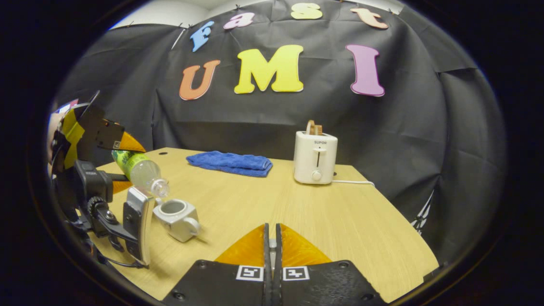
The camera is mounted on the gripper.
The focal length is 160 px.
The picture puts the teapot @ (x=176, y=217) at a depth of 17.0cm.
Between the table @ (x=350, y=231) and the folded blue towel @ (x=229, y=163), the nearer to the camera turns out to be the table.
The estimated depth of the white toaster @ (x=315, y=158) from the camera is 43.3cm.
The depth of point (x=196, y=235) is 20.4cm.
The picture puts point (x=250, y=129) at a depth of 71.6cm.
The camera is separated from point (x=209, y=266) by 5.9cm.
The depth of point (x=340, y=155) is 64.8cm.
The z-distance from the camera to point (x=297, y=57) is 57.9cm.
